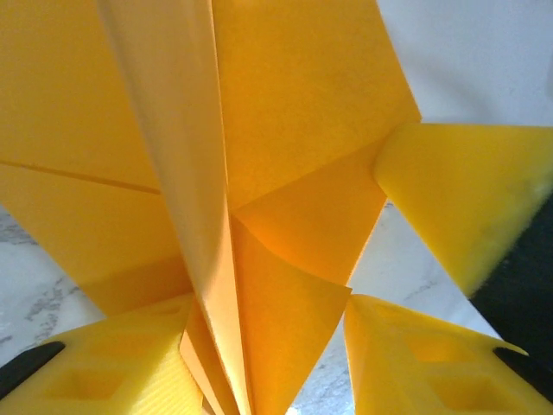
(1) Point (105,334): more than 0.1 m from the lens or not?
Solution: no
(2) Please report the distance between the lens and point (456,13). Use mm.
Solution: That's 115 mm.
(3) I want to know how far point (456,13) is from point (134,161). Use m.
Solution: The distance is about 0.116 m.
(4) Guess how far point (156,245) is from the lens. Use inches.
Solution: I'd say 3.3 in.
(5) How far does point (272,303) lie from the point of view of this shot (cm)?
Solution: It's roughly 9.3 cm from the lens.
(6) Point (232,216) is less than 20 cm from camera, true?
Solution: yes
